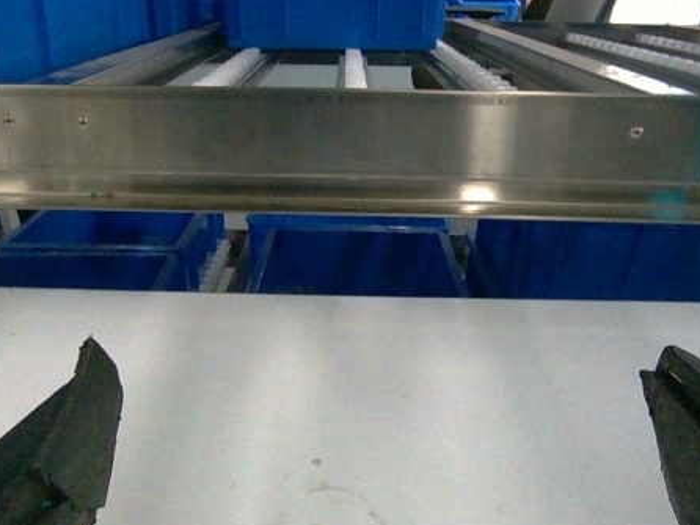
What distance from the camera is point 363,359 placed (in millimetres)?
494

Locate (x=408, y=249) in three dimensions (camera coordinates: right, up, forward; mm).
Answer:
(118, 27, 1280)

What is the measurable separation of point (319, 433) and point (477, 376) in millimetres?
131

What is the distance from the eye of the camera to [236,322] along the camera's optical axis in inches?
20.81

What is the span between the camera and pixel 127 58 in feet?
2.132

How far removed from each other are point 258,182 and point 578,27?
116.9 cm

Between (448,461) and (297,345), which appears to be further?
(297,345)

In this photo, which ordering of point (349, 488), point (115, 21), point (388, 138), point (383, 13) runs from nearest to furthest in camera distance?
point (349, 488), point (388, 138), point (115, 21), point (383, 13)

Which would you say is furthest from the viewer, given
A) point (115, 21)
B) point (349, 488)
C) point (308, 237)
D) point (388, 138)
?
point (308, 237)

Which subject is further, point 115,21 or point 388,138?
point 115,21

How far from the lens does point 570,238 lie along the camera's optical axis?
853mm

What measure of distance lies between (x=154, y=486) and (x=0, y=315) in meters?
0.244

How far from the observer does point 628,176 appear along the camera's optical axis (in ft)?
1.646

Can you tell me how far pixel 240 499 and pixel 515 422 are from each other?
0.192 metres

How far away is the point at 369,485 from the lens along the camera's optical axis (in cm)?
39.2

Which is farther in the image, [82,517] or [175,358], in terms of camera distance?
[175,358]

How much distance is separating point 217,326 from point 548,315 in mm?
280

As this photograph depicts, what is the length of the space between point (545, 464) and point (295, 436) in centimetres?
16.2

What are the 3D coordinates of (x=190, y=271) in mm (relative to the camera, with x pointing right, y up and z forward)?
(-309, -17, 1218)

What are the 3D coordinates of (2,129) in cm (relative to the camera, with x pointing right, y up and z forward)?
(-26.4, 10.2, 46.7)

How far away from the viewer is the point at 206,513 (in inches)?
14.55

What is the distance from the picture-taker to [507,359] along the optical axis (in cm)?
49.8

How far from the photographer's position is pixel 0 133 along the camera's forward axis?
46.9cm
